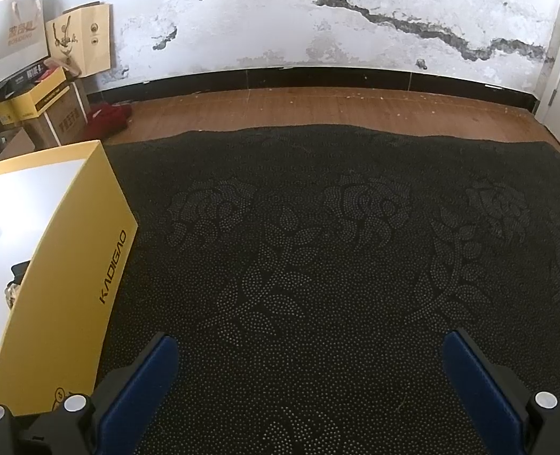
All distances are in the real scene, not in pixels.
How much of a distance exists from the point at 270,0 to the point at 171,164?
3.997 feet

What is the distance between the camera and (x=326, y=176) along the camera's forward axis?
14.18 inches

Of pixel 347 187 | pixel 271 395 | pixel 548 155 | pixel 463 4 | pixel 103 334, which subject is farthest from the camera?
pixel 463 4

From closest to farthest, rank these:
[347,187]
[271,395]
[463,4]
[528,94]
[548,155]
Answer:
[271,395] < [347,187] < [548,155] < [463,4] < [528,94]

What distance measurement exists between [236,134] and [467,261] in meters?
0.33

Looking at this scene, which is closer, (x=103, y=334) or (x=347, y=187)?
(x=103, y=334)

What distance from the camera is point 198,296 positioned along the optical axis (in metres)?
0.27

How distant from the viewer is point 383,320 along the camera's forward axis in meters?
0.24

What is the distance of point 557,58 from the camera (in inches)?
42.72

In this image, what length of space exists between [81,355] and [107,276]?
0.07m

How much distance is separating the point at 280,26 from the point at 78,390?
4.942 ft

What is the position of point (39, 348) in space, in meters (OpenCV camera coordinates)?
(-0.154, 0.073, 0.155)

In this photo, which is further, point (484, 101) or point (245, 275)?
point (484, 101)

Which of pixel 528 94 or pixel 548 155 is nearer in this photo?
pixel 548 155

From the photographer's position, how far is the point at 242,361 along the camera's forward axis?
0.23 m

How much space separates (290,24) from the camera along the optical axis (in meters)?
1.27

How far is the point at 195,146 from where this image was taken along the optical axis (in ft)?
1.36

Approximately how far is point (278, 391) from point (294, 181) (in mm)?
221

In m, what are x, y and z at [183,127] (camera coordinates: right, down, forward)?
(-0.416, -0.427, 1.314)

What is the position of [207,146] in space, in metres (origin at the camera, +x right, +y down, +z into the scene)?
(-0.095, -0.106, 0.413)

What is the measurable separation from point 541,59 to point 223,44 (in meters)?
1.70

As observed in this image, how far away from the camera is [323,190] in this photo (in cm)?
34.4

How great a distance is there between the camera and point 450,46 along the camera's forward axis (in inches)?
50.15
